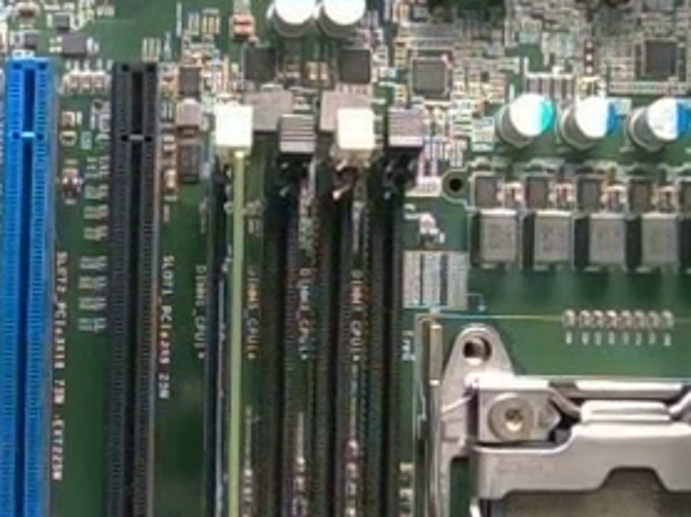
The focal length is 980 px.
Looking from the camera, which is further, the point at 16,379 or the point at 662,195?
the point at 662,195

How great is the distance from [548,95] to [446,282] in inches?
1.67

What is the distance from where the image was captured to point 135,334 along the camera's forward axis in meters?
0.18

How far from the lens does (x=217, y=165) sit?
0.612ft

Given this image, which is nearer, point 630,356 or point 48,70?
point 48,70

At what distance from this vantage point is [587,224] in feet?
0.65

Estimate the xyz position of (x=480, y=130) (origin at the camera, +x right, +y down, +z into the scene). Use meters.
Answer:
(0.026, -0.025, 0.202)

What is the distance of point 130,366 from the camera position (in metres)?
0.18

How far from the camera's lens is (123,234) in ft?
0.60

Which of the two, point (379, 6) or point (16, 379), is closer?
point (16, 379)

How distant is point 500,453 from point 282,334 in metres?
0.05

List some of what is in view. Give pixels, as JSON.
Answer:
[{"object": "ram", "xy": [239, 453]}]

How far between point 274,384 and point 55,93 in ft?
0.23

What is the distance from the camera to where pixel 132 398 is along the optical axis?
18.2 cm

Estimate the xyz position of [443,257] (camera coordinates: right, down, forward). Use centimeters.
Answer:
(1.9, 0.0, 19.9)

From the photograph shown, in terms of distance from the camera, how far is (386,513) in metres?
0.19

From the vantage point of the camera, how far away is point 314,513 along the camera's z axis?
18.9 cm

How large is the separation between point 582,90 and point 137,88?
88 mm
